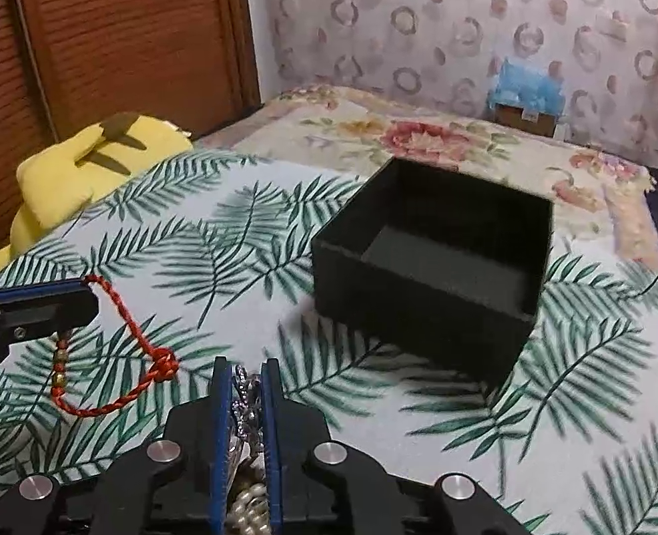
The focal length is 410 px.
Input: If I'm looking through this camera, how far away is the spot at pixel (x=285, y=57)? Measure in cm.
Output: 213.0 cm.
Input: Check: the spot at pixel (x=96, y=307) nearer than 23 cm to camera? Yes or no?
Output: Yes.
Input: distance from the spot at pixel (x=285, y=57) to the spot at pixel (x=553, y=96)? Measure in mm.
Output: 1459 mm.
